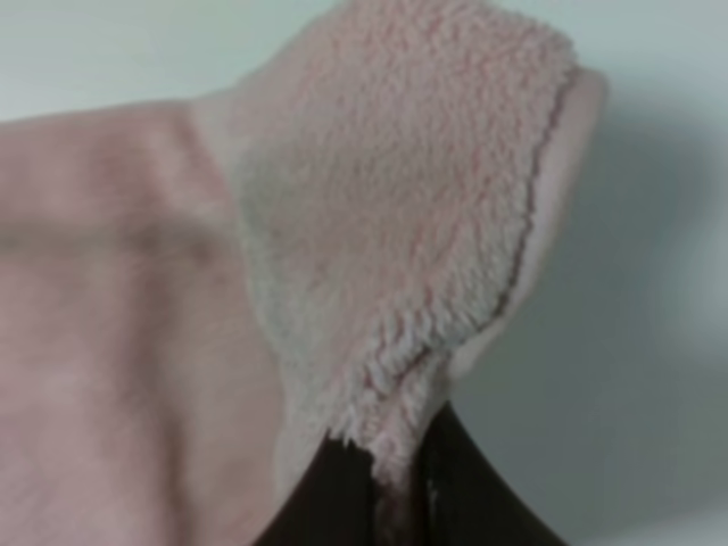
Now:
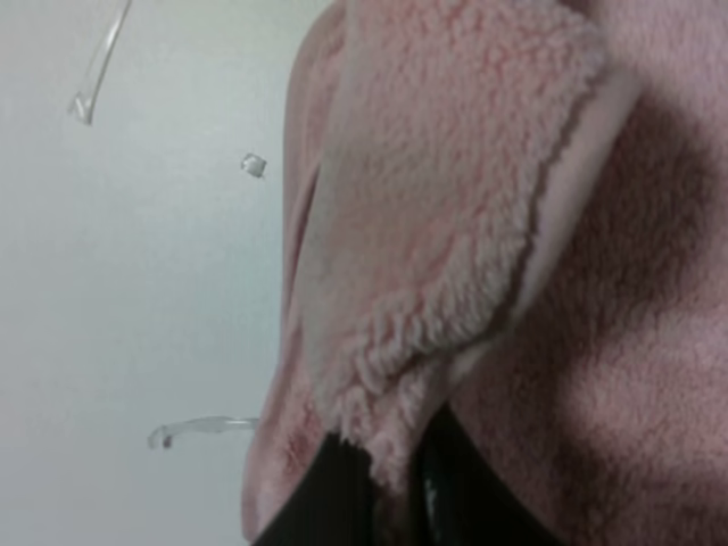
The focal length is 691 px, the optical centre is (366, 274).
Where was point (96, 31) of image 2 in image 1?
out of view
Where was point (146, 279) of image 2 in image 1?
out of view
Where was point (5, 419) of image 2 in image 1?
out of view
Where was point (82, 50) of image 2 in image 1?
out of view
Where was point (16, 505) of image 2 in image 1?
out of view
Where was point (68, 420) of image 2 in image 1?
out of view
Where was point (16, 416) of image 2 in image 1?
out of view
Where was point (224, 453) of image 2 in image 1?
out of view
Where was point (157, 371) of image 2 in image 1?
out of view
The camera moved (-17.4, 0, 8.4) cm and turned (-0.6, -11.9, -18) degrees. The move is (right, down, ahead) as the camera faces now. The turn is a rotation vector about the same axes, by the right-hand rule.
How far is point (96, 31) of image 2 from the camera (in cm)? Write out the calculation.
Same point in image 1: out of view, so can't triangulate
Estimated depth ≈ 21.4 cm
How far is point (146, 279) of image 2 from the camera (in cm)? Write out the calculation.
Same point in image 1: out of view, so can't triangulate
Estimated depth ≈ 21.5 cm
